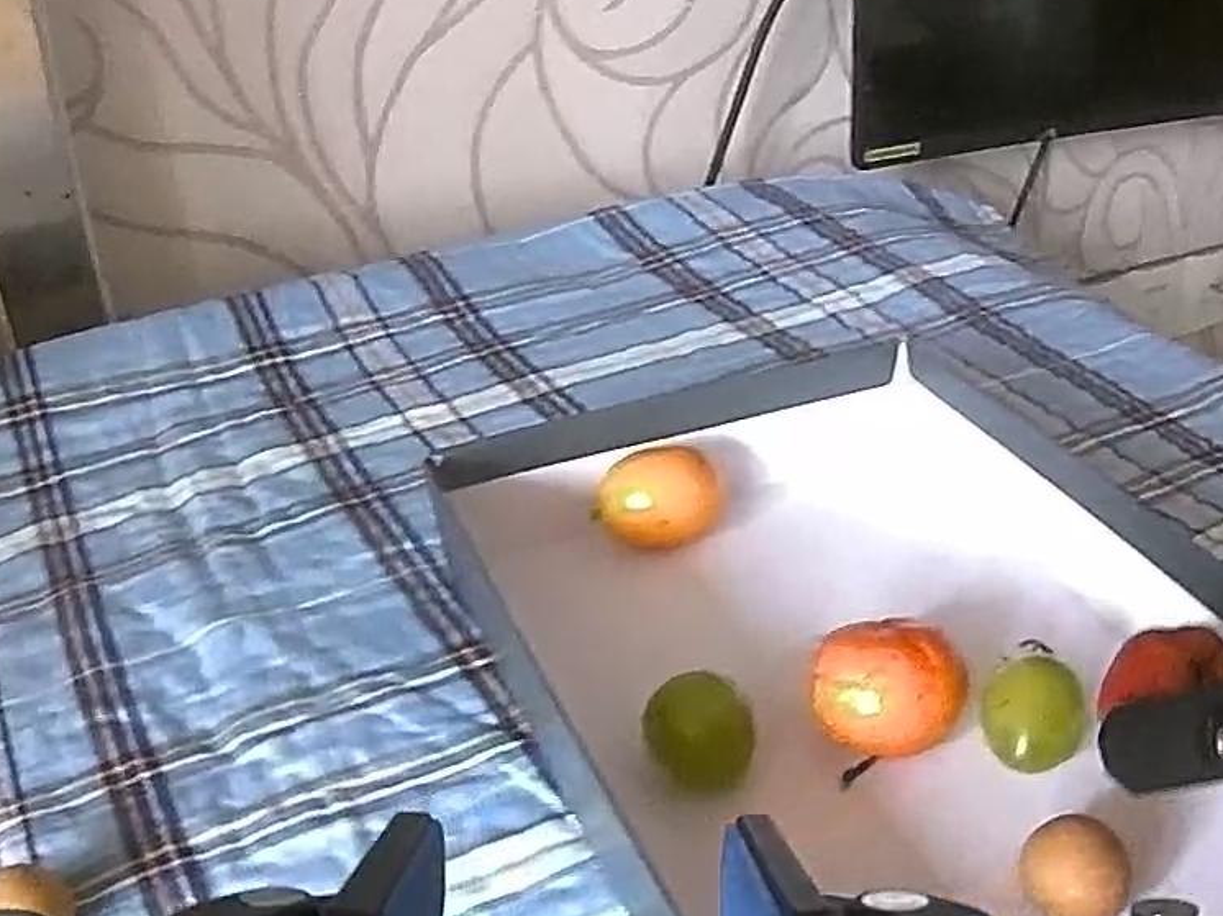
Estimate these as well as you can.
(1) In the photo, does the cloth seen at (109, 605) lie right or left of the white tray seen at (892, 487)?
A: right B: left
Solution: B
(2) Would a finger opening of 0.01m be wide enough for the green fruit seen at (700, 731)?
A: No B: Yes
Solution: A
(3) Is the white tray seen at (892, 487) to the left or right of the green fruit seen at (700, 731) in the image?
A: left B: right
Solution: B
